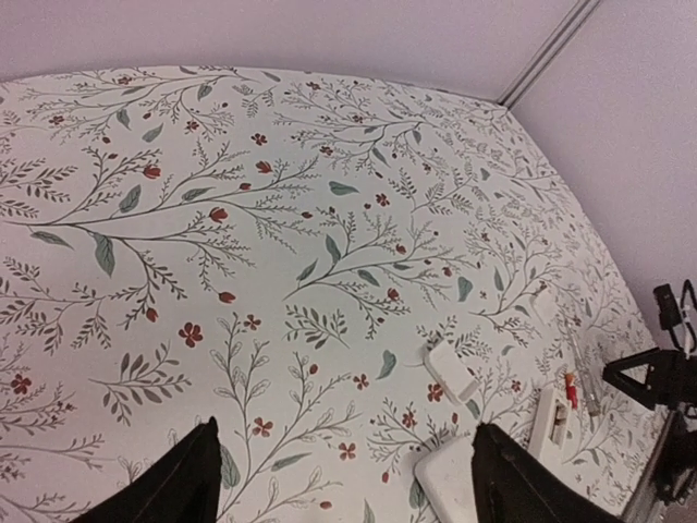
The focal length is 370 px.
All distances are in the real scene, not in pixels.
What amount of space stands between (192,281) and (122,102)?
0.217m

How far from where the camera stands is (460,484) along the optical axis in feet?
0.771

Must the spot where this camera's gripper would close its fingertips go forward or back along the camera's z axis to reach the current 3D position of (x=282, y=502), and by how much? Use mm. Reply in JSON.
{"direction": "forward", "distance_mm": 108}

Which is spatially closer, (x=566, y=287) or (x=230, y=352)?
(x=230, y=352)

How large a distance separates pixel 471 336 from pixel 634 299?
1.650ft

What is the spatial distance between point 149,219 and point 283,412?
0.179 meters

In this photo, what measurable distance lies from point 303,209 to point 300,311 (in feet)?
0.328

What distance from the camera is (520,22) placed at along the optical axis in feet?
1.782

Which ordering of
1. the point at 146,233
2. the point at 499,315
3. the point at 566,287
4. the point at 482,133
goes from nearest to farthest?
the point at 146,233
the point at 499,315
the point at 566,287
the point at 482,133

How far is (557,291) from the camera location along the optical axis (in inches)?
17.42

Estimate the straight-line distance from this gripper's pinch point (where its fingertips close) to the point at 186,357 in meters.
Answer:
0.172

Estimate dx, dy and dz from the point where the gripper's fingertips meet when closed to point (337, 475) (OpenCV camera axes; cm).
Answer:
(-0.6, 9.8, 13.1)

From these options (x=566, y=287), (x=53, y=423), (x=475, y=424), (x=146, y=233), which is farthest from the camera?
(x=566, y=287)

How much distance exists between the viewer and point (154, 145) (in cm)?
30.3

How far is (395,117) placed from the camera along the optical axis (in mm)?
490

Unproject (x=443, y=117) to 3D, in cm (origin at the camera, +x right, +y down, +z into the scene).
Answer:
(15.7, -22.5, 55.6)

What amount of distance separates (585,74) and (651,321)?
0.519 meters

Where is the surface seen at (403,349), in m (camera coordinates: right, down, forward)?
(0.048, 0.077, 0.301)

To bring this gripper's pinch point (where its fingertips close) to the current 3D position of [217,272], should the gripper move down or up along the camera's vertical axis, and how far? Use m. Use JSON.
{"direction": "up", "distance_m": 0.040}

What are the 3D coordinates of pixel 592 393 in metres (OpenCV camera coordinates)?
(0.310, 0.172, 0.374)

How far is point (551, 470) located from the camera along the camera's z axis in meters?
0.269

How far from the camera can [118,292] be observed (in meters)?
0.227

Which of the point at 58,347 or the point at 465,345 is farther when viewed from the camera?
the point at 465,345

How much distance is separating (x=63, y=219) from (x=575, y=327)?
0.572 m

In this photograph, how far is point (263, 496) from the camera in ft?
0.653

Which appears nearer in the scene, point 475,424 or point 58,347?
point 58,347

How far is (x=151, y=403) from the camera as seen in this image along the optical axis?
202 mm
